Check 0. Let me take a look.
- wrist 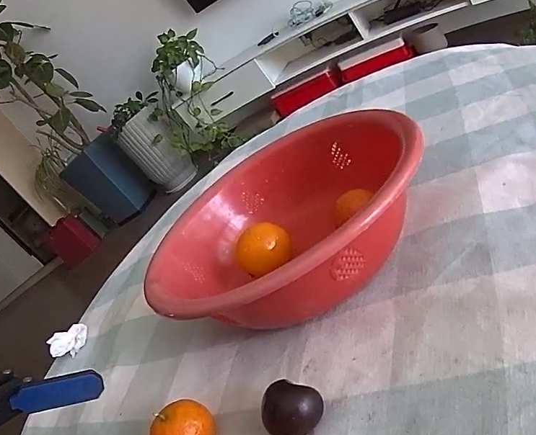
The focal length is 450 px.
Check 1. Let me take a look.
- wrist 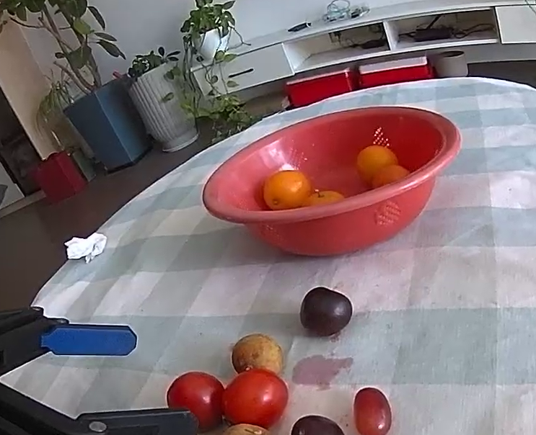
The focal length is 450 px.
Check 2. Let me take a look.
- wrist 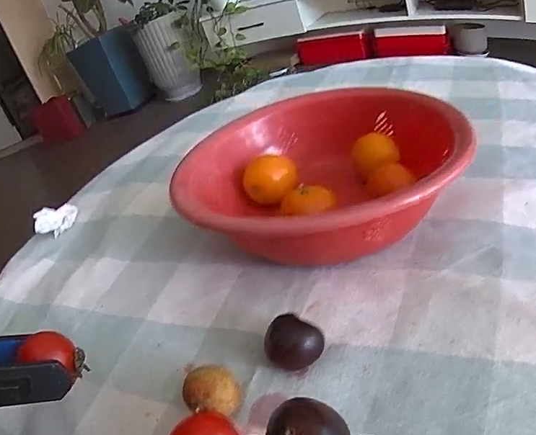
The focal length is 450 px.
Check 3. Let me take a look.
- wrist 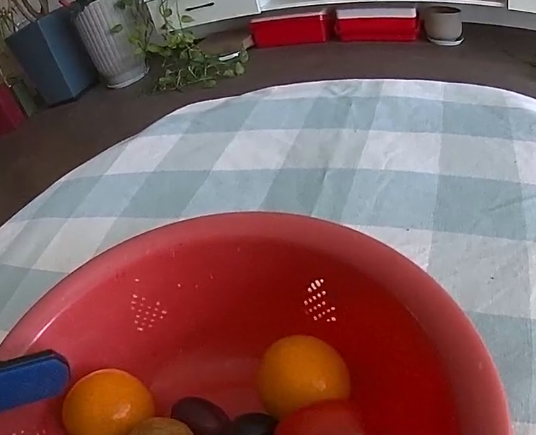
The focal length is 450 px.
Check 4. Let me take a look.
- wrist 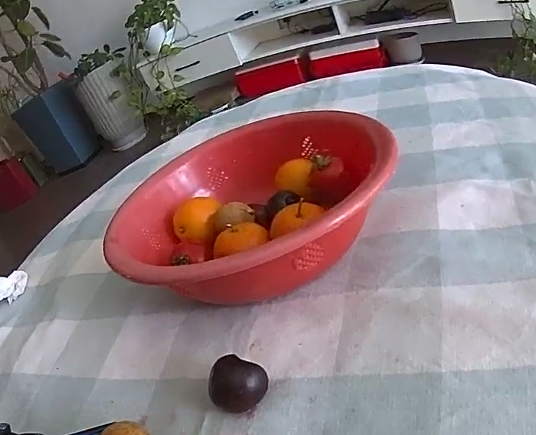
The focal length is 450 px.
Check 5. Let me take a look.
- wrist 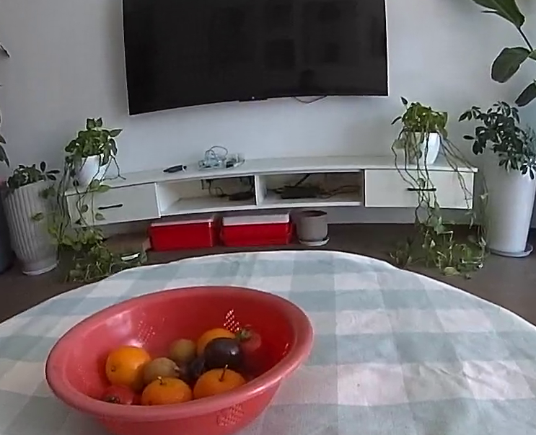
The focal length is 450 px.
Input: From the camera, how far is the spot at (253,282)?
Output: 550 mm
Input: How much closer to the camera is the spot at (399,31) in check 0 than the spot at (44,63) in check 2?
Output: 803 mm
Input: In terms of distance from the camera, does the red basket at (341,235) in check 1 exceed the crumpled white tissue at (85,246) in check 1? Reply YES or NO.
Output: NO
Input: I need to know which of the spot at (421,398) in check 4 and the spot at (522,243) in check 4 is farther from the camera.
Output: the spot at (522,243) in check 4
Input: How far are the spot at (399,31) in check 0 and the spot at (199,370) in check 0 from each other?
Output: 2050 mm
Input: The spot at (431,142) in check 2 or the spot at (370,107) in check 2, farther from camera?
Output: the spot at (370,107) in check 2
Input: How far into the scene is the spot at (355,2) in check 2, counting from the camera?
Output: 2092 mm
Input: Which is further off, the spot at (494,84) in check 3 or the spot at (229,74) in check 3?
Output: the spot at (229,74) in check 3
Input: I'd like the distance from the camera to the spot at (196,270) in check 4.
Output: 210 mm
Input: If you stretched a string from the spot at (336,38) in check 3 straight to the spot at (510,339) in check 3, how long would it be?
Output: 1996 mm
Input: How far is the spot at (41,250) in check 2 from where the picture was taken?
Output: 422 mm
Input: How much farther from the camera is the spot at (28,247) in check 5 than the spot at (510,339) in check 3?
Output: 2057 mm
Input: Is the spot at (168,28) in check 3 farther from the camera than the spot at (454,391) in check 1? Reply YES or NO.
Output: YES
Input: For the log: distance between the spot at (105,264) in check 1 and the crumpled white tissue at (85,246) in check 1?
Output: 46 mm
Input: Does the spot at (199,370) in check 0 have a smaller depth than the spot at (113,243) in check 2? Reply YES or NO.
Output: YES
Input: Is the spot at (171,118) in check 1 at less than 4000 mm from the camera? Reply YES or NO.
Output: YES
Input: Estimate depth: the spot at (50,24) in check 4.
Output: 2321 mm
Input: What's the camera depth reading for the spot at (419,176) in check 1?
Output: 253 mm
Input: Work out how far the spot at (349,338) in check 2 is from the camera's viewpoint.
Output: 221 mm
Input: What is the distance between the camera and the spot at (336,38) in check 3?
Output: 1942 mm
